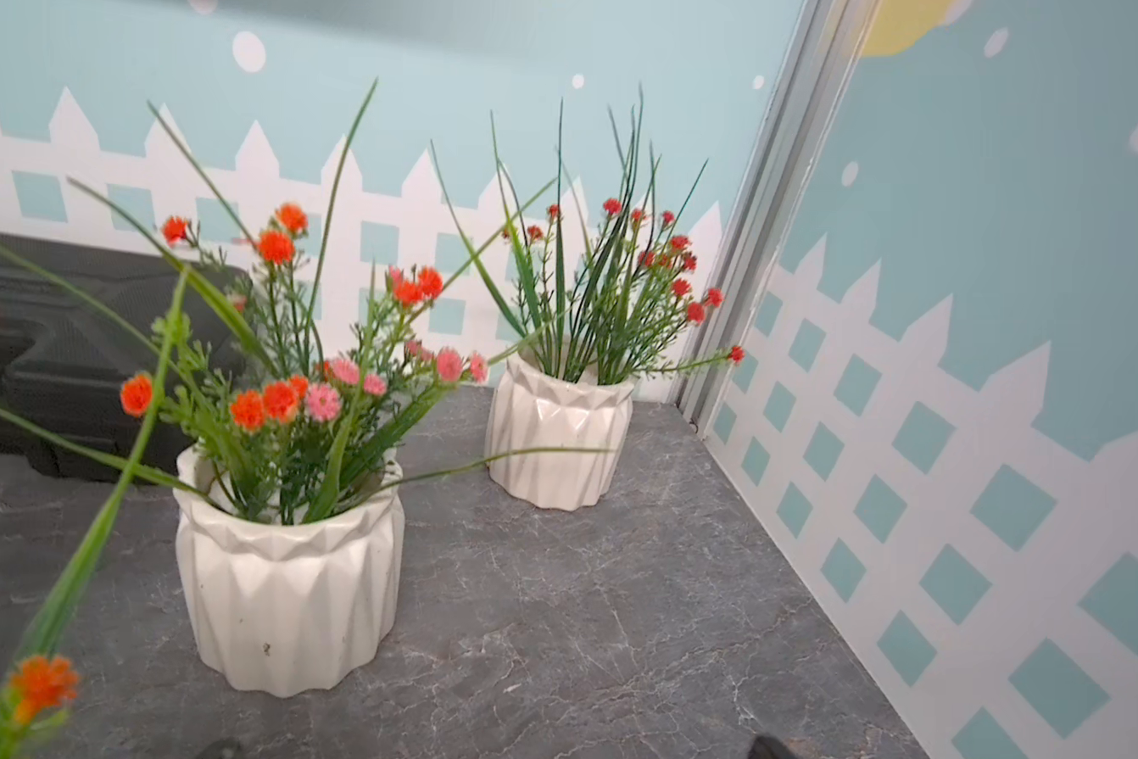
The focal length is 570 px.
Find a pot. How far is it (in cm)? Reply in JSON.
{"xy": [287, 590], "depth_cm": 20.8}
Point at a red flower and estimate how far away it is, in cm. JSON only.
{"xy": [135, 388], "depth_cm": 15.6}
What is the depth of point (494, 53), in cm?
40.6
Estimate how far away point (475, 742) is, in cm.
23.5
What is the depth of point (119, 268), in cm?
39.1
